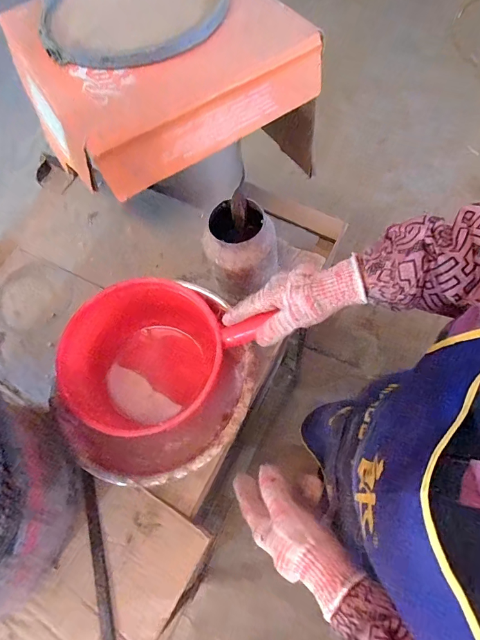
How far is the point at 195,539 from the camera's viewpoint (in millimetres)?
491

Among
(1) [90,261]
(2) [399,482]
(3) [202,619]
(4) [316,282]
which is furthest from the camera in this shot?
(3) [202,619]

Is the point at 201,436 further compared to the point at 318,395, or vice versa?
the point at 318,395

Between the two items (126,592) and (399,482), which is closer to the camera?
(399,482)

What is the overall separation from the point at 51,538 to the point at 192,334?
31.9 cm

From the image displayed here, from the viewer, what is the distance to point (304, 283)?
42.0 cm

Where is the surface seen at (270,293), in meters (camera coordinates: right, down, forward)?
(0.036, -0.031, 0.438)

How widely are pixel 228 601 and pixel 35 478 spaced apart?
0.948m

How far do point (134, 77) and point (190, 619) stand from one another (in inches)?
53.19

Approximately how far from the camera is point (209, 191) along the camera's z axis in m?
0.894

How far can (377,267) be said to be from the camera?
0.399m

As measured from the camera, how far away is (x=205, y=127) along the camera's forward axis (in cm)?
58.1

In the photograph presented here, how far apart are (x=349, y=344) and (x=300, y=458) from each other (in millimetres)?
462

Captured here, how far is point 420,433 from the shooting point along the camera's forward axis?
0.275 meters

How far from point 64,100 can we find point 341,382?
1148mm

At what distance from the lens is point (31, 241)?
0.712 metres

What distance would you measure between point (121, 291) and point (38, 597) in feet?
1.356

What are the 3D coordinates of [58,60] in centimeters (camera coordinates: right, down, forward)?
(-28.8, -41.0, 59.0)

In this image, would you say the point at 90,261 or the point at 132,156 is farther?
the point at 90,261

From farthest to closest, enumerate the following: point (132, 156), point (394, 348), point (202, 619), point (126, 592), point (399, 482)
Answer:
point (394, 348), point (202, 619), point (132, 156), point (126, 592), point (399, 482)

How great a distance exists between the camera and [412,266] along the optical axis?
1.246 ft

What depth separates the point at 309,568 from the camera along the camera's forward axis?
14.11 inches

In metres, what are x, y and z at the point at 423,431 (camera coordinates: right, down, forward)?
(0.135, 0.082, 0.274)
